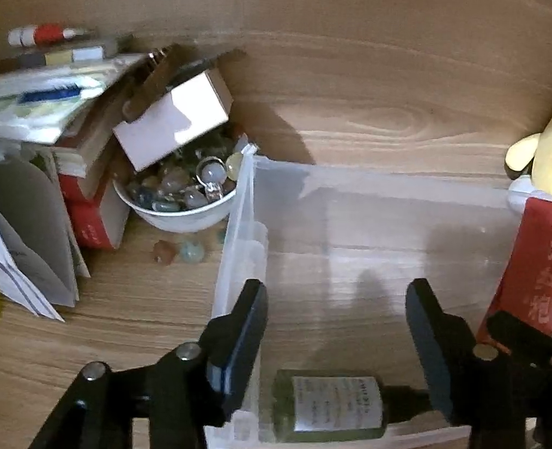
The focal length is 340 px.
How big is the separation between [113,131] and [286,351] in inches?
7.02

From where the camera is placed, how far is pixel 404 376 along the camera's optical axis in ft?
0.623

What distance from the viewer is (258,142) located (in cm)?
29.3

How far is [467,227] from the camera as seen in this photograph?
23.3cm

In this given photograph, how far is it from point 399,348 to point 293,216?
118 millimetres

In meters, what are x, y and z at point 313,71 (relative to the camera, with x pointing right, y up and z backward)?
(0.027, 0.122, -0.248)

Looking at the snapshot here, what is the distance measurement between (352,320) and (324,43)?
206mm

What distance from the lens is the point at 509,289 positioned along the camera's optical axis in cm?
15.6

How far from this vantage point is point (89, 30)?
0.660ft

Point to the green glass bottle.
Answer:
(327, 407)

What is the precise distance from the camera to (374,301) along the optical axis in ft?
0.748

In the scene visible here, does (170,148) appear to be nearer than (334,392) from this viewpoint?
No

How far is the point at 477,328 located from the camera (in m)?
0.208

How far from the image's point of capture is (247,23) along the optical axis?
0.710 feet

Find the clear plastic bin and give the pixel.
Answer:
[365,199]

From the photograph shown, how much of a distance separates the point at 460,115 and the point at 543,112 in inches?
4.54

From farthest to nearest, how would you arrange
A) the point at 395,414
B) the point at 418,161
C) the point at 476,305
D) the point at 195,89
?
the point at 418,161 → the point at 476,305 → the point at 195,89 → the point at 395,414

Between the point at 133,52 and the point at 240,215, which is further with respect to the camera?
the point at 133,52

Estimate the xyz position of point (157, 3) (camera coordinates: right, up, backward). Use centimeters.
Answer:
(-9.6, 15.8, -19.8)
